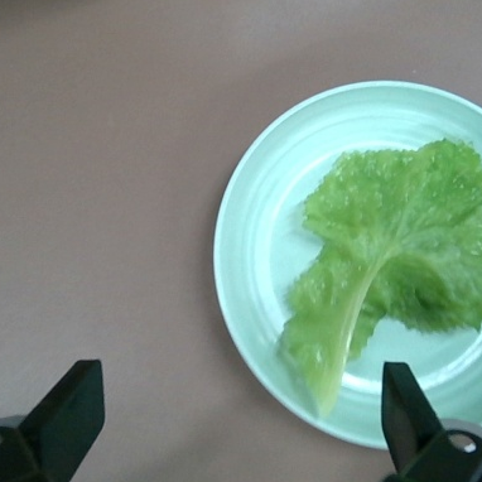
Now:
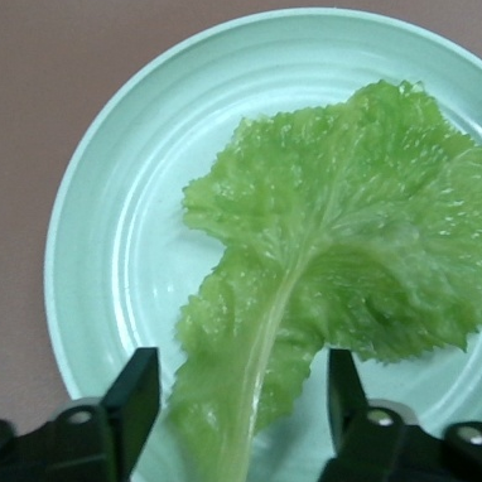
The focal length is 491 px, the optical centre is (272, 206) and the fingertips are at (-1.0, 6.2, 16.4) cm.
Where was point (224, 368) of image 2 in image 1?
[324, 325]
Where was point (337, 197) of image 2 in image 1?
[406, 220]
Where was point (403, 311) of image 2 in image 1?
[439, 300]
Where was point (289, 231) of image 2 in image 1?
[374, 240]
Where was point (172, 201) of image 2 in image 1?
[288, 206]
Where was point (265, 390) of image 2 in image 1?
[348, 341]
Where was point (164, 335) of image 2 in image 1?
[278, 297]
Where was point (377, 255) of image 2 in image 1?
[431, 264]
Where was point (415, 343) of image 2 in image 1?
[444, 322]
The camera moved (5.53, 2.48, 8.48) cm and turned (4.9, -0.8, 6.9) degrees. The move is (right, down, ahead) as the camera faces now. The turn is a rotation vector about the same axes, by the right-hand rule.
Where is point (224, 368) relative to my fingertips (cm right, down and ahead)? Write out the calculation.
Match in image 1: (324, 325)
Lens distortion: small
Corrected for the turn = (324, 325) rotated by (-4.9, 0.8, -6.9) degrees = (349, 363)
Shift in x = 349 − 224 = 125 px
Pixels from centre = 349 − 272 = 77 px
Depth = (focal length × move right − pixels from centre × move ahead) ÷ shift = (491 × 5.53 − 77 × 8.48) ÷ 125 = (2715.23 − 652.96) ÷ 125 = 2062.27 ÷ 125 = 16.5 cm
Right of the camera = (x − centre x) × depth ÷ focal length = (224 − 272) × 16.5 ÷ 491 = -1.6 cm
Down from the camera = (y − centre y) × depth ÷ focal length = (368 − 206) × 16.5 ÷ 491 = 5.4 cm
Offset = (right, down, depth) − fingertips = (-1.6, 5.4, 16.5) − (-1.0, 6.2, 16.4) = (-0.6, -0.8, 0.1) cm
Would closing now pinch that exact spot? yes
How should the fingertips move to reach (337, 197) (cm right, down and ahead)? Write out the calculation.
Match in image 1: (406, 220)
Lens distortion: small
Corrected for the turn = (406, 220) rotated by (-4.9, 0.8, -6.9) degrees = (417, 245)
Shift in x = 417 − 337 = 80 px
Pixels from centre = 417 − 272 = 145 px
Depth = (focal length × move right − pixels from centre × move ahead) ÷ shift = (491 × 5.53 − 145 × 8.48) ÷ 80 = (2715.23 − 1229.6) ÷ 80 = 1485.63 ÷ 80 = 18.6 cm
Right of the camera = (x − centre x) × depth ÷ focal length = (337 − 272) × 18.6 ÷ 491 = 2.5 cm
Down from the camera = (y − centre y) × depth ÷ focal length = (197 − 206) × 18.6 ÷ 491 = -0.3 cm
Offset = (right, down, depth) − fingertips = (2.5, -0.3, 18.6) − (-1.0, 6.2, 16.4) = (3.5, -6.5, 2.2) cm
Would closing now pinch that exact spot? no
